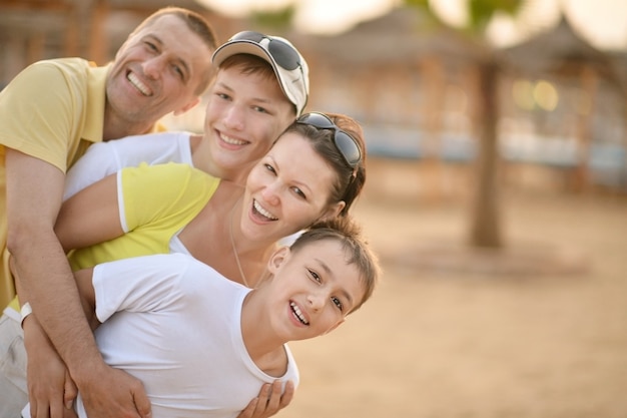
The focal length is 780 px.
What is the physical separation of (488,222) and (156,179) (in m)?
8.90

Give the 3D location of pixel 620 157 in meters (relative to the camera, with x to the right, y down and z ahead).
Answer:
(7.43, -1.24, 18.95)

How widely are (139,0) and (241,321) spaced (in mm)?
9055

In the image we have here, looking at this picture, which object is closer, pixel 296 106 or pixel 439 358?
pixel 296 106

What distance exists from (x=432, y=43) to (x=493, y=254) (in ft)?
15.8

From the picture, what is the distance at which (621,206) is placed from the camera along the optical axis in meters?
16.5

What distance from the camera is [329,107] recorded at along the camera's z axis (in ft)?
98.5

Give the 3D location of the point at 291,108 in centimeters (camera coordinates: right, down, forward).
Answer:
(-7, -34, 263)

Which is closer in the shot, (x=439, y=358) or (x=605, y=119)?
(x=439, y=358)

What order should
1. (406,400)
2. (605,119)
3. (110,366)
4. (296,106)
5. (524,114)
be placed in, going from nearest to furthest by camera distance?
(110,366) < (296,106) < (406,400) < (605,119) < (524,114)

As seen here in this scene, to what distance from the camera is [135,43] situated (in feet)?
9.29

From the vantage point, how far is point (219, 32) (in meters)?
12.7

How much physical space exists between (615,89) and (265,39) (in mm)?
17725

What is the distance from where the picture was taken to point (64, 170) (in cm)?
237

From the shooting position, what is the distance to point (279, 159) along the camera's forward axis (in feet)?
7.66

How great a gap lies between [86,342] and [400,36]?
16.2 m

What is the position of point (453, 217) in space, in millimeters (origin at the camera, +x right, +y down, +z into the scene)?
(2607, 149, 14609)

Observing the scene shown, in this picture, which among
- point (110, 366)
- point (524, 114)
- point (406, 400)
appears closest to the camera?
point (110, 366)

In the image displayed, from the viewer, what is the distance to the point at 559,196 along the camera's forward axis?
57.9ft

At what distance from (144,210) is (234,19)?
10724 millimetres

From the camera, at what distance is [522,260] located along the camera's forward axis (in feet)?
33.1

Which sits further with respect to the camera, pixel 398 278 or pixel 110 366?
pixel 398 278

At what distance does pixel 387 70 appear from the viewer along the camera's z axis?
2078cm
